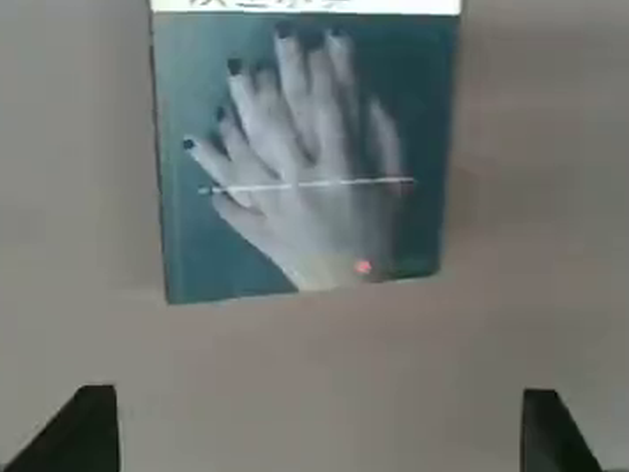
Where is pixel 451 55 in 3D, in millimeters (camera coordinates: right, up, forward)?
(77, 101, 374)

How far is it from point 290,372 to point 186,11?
240 mm

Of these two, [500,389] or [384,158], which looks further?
[500,389]

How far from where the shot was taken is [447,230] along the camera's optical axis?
0.428m

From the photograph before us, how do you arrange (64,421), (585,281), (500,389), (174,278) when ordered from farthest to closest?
1. (500,389)
2. (585,281)
3. (174,278)
4. (64,421)

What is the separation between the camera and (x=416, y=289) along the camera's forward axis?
443mm

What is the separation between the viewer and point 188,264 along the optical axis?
0.386m

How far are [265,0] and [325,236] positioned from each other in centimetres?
13.6

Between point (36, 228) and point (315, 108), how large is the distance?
0.181 meters

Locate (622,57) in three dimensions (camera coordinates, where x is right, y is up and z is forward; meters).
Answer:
(0.183, 0.106, 0.388)

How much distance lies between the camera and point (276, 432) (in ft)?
1.570

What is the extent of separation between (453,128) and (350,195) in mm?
74

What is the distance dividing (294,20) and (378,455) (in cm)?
30.3

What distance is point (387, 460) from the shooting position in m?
0.492

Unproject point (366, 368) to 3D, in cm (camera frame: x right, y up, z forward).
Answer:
(3.5, -8.7, 46.3)

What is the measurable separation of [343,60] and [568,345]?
25.0 centimetres

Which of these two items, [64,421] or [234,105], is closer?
[64,421]

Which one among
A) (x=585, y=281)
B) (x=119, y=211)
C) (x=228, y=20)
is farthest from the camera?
(x=585, y=281)

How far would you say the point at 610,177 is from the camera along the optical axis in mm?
417

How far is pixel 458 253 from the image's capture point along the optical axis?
0.434 metres

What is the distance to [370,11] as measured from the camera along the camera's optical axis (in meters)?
0.358

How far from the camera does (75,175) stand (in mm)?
404

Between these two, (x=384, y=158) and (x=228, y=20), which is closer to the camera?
(x=228, y=20)
